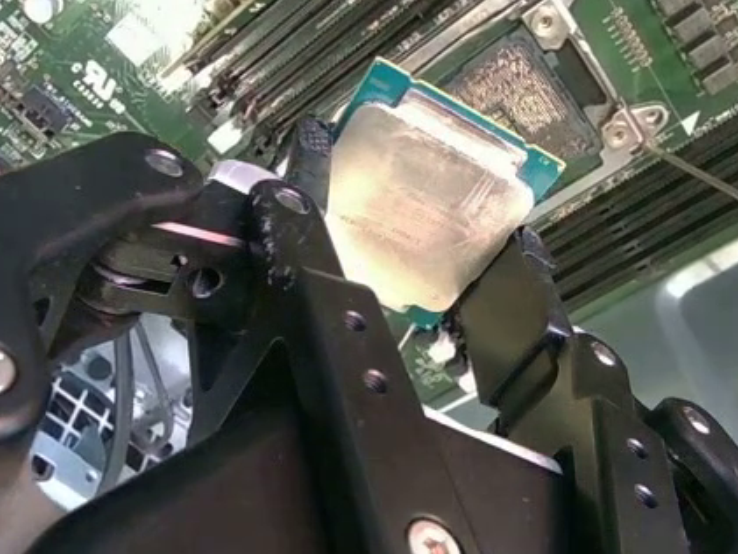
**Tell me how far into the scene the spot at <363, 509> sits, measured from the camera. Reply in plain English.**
Seen from the camera, the spot at <363, 509> lies at a depth of 6.4cm.

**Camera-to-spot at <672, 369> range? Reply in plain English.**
From the viewpoint of this photo, the spot at <672, 369> is 24.0cm away.

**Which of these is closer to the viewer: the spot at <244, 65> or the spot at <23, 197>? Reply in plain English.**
Between the spot at <244, 65> and the spot at <23, 197>, the one more in the foreground is the spot at <23, 197>.

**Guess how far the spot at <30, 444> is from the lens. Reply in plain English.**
From the look of it, the spot at <30, 444> is 6.3cm from the camera.

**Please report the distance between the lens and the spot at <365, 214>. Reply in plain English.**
The estimated depth of the spot at <365, 214> from the camera is 14.4cm.

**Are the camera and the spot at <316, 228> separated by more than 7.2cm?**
Yes

